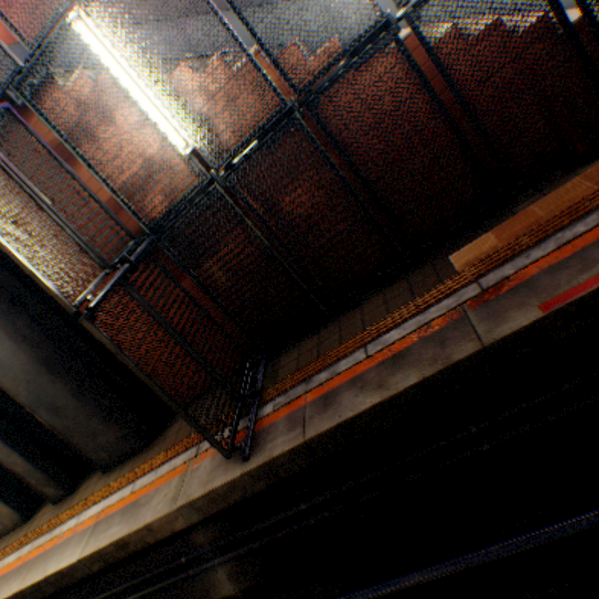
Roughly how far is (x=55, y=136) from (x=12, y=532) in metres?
7.86

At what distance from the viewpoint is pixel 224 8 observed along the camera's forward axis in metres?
12.8

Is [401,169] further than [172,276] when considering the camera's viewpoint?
No

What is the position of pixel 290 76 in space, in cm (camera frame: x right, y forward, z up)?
(-14, 584, 258)

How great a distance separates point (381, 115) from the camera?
5.76 meters

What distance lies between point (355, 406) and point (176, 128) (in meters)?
3.83

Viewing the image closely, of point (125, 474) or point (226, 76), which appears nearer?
point (226, 76)

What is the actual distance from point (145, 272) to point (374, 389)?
11.1ft

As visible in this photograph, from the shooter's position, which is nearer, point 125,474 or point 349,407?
point 349,407

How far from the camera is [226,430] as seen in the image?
6461 millimetres

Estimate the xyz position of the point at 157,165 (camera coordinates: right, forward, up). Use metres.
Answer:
(-1.81, 6.06, 1.69)

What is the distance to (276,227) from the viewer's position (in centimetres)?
666

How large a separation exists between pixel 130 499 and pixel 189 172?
470 cm

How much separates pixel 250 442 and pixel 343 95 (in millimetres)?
4238

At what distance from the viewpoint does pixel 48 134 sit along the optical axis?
20.3 ft

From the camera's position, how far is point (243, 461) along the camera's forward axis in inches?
221

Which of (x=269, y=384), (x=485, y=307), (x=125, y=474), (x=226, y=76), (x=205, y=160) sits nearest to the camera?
(x=485, y=307)

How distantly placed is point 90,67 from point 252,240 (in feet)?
9.35

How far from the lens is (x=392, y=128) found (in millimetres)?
6080

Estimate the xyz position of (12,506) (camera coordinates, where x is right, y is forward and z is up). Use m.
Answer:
(-5.63, 8.76, -4.07)

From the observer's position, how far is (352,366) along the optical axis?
5.70 m

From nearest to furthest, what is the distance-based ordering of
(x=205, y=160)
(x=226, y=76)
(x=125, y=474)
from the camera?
(x=226, y=76) → (x=205, y=160) → (x=125, y=474)

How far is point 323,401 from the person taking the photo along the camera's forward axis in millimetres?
5515
